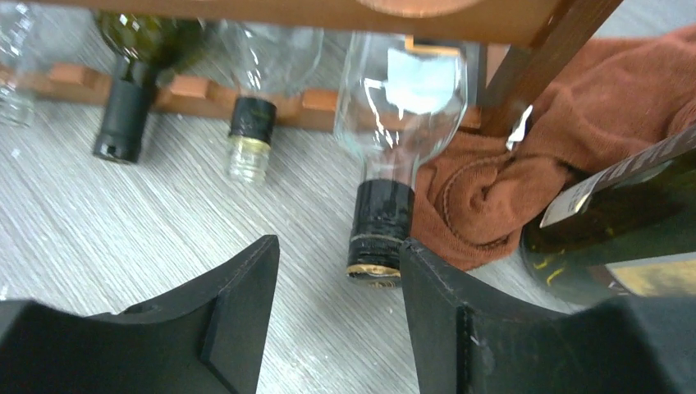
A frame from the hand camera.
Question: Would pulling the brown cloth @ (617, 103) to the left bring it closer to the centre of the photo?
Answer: yes

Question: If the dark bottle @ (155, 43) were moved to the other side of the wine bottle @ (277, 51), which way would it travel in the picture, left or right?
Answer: right

